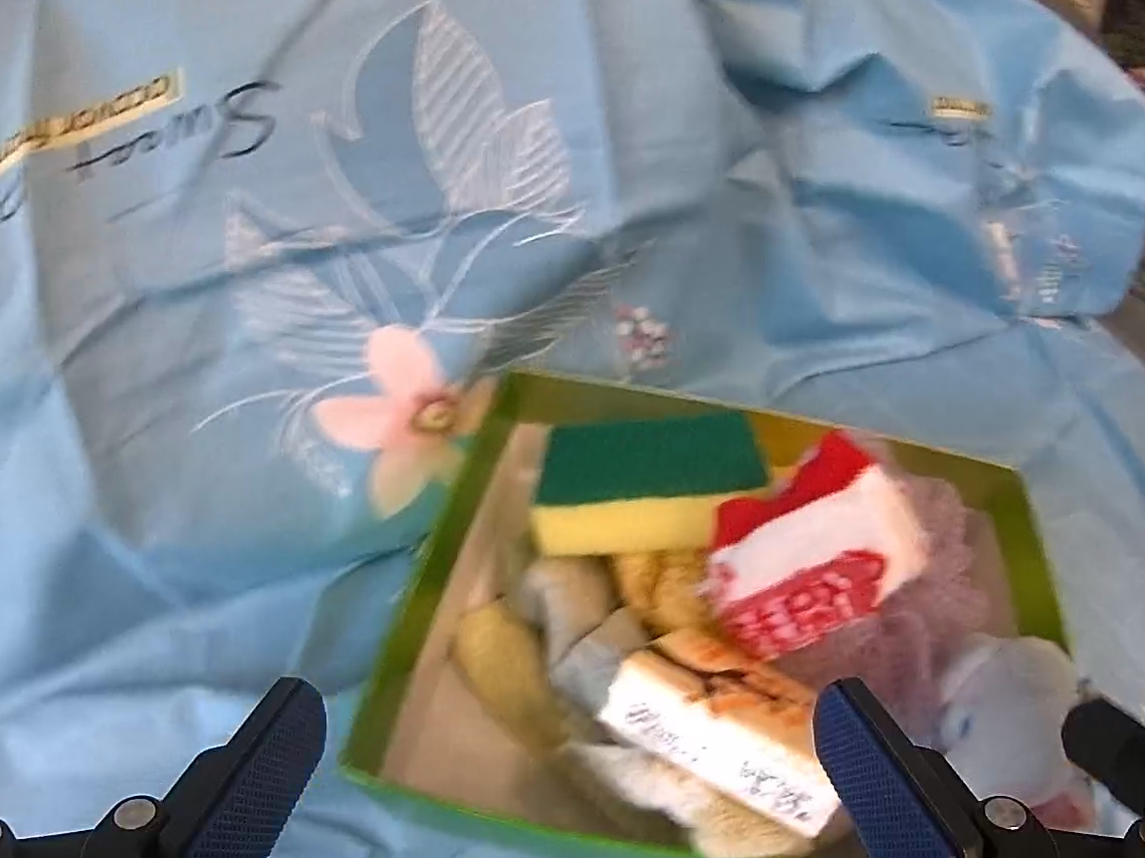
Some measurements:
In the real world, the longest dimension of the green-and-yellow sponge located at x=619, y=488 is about 0.087 m.
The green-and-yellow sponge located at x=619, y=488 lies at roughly 0.228 m from the camera.
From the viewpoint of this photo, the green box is 0.302 m away.
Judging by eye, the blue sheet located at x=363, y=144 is 0.202 m from the camera.
